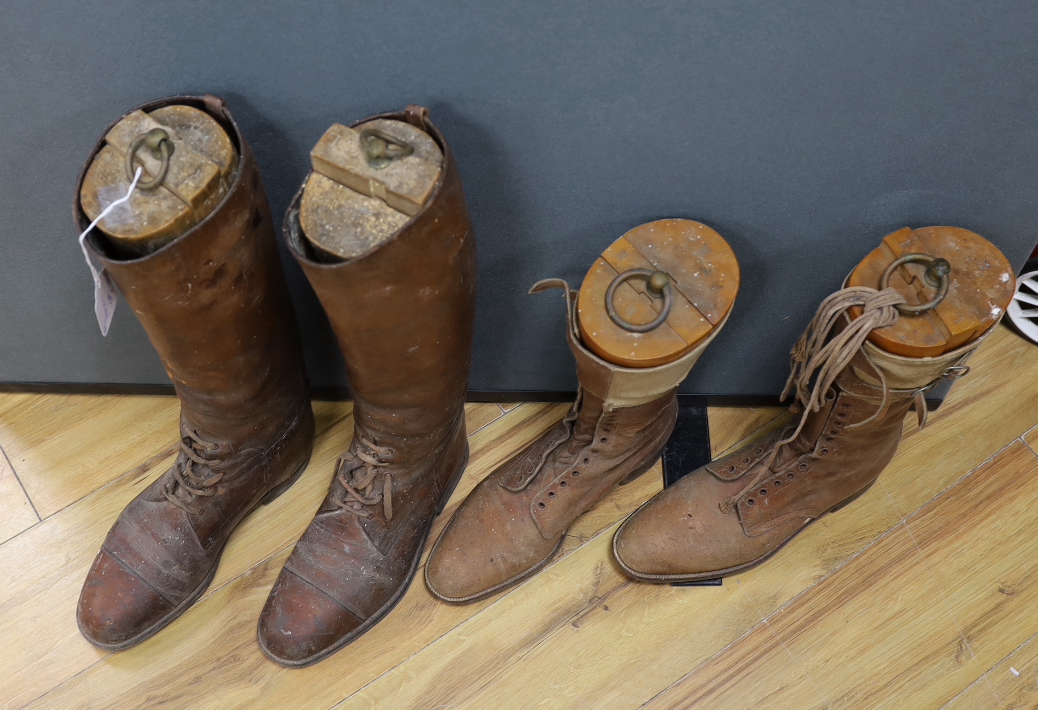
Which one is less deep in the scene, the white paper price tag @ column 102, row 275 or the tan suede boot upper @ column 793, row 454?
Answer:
Going with the white paper price tag.
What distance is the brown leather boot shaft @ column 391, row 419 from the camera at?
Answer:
Approximately 90.8 centimeters.
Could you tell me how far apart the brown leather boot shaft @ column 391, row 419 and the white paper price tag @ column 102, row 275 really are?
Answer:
About 23.5 centimeters apart.
